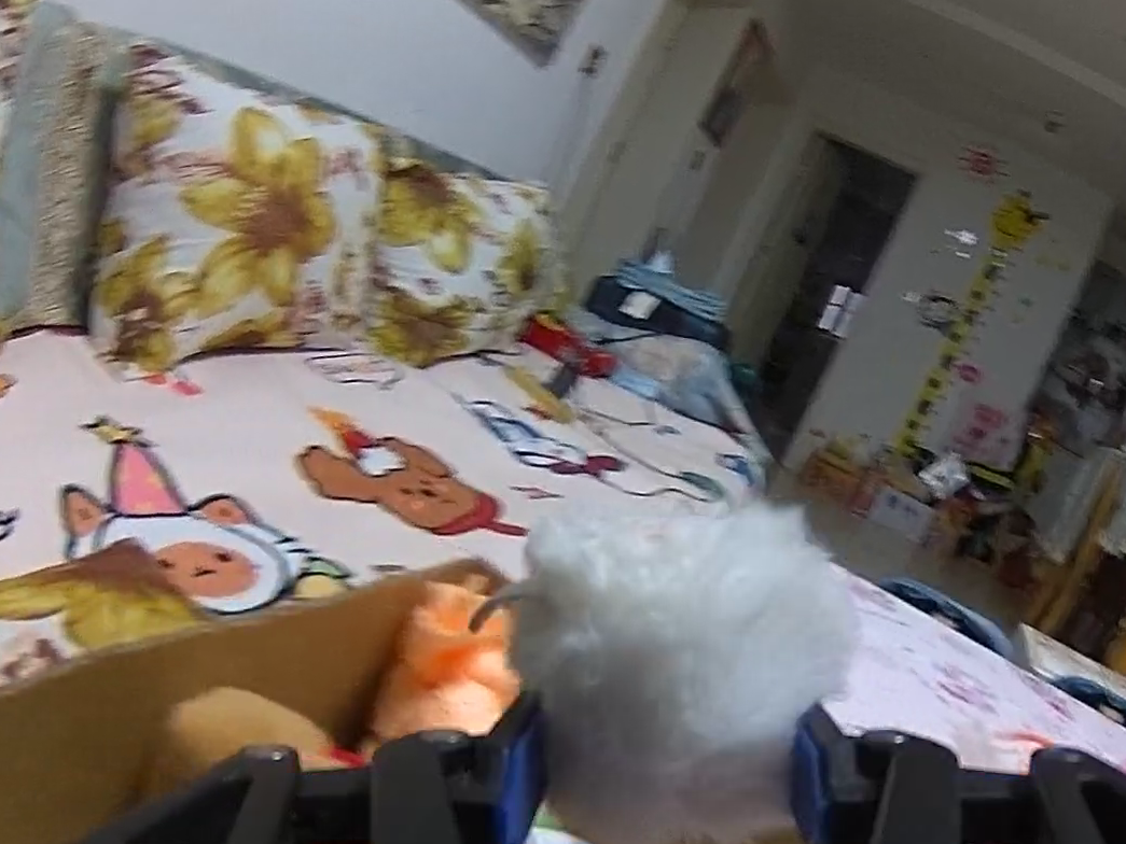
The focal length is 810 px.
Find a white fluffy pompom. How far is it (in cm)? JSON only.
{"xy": [677, 643], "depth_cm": 11.9}
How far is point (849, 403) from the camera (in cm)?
400.6
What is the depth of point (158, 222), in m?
0.68
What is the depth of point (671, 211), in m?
2.94
